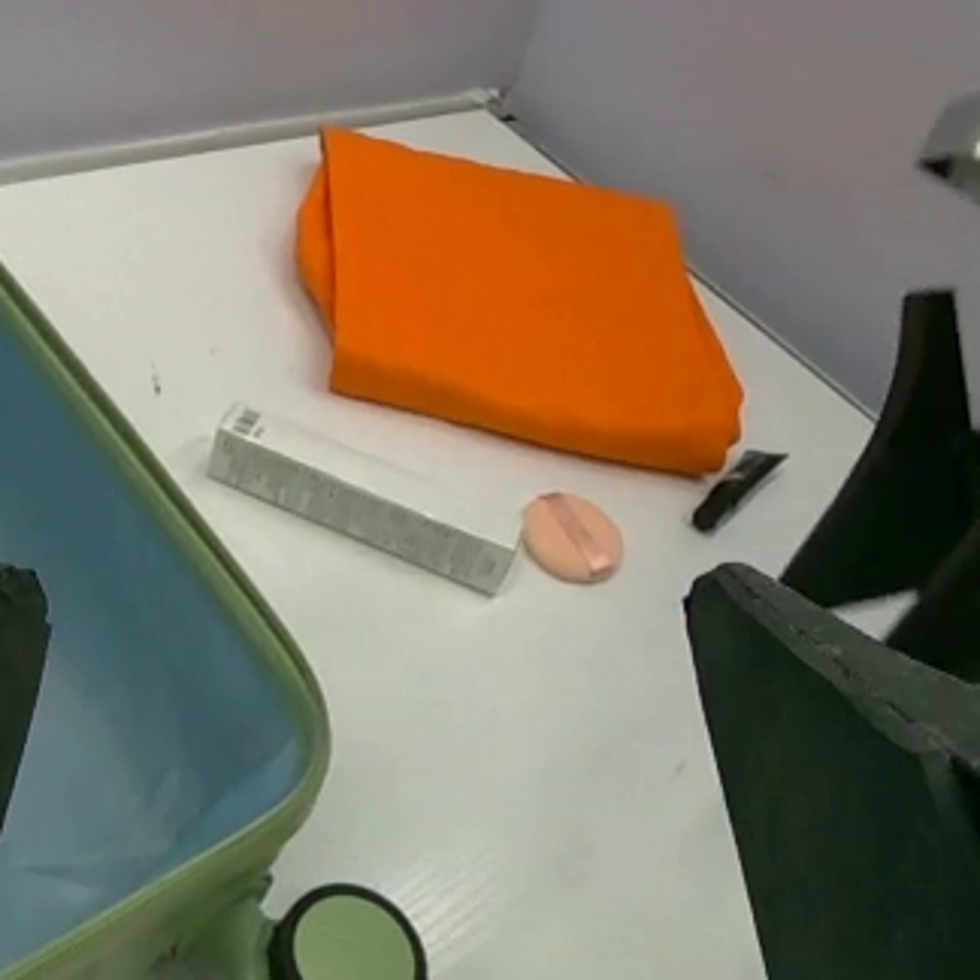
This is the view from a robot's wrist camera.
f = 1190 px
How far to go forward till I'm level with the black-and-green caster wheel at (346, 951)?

Something like 39 millimeters.

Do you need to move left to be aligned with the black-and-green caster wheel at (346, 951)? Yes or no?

yes

